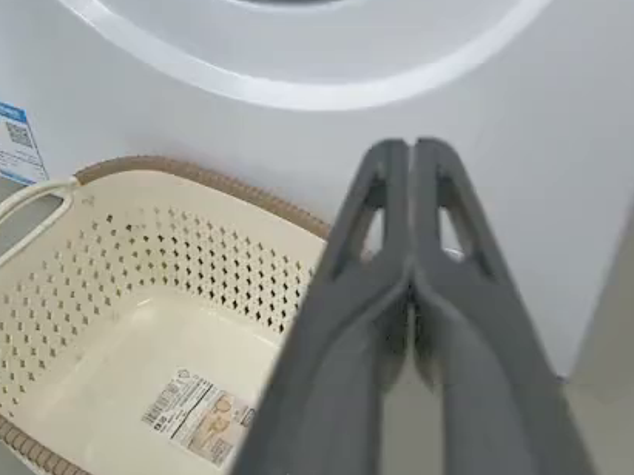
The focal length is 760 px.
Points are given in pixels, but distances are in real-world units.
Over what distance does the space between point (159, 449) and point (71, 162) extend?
0.28 m

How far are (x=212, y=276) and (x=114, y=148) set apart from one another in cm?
14.5

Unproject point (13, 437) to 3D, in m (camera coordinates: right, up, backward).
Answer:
(-0.180, -0.117, -0.490)

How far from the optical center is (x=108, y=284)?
0.71 metres

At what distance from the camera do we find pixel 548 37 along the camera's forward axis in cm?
42.2

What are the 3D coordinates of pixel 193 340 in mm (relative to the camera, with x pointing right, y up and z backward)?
(-110, -90, -717)

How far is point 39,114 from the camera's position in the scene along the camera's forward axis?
710 mm

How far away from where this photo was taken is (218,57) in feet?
1.90

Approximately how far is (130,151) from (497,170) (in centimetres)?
34.0

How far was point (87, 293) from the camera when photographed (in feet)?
2.28

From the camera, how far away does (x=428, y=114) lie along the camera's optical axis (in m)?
0.50

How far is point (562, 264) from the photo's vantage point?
547mm

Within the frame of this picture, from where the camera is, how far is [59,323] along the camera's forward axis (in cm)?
68.0

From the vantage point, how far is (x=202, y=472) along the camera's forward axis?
630 mm

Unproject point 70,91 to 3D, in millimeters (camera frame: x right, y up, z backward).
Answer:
(-214, 127, -665)

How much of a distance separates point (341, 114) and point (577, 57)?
0.18 m

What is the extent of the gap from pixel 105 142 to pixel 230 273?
16.3 cm

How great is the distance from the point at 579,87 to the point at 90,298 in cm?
46.6
